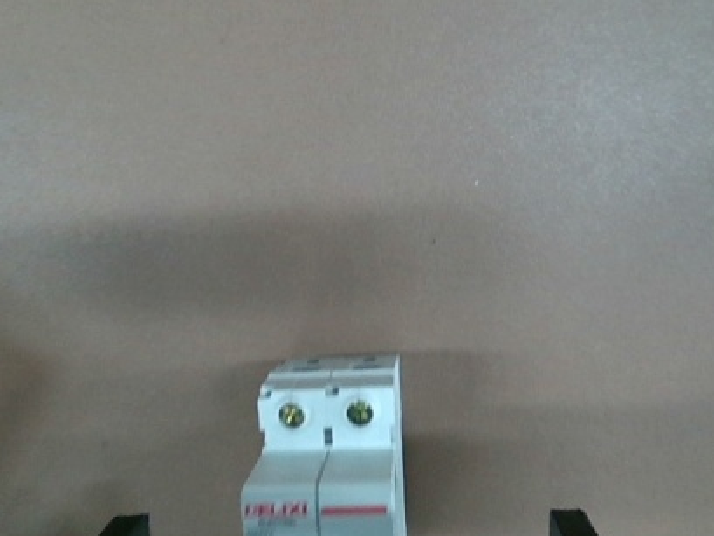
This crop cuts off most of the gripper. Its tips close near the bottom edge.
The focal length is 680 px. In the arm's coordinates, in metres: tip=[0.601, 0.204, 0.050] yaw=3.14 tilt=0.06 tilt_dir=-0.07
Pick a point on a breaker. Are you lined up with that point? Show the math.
Breaker: pixel (323, 489)
Going straight down, the gripper lands at: (350, 524)
Offset right in the picture ≈ -0.006 m
Offset up in the picture ≈ 0.010 m
Picture right, in the arm's axes = (cos(yaw), sin(yaw)) = (cos(3.14), sin(3.14)) = (-1.000, 0.002)
Picture up, in the arm's axes = (-sin(yaw), cos(yaw)) = (-0.002, -1.000)
Move = offset right * picture right + offset up * picture up = -0.006 * (-1.000, 0.002) + 0.010 * (-0.002, -1.000) = (0.006, -0.010) m
Goal = tip + move = (0.601, 0.204) + (0.006, -0.010) = (0.607, 0.194) m
Length of the move = sqrt(0.006^2 + (-0.010)^2) = 0.012 m
Lined up (within 0.02 m)? 0.012 < 0.02, so yes
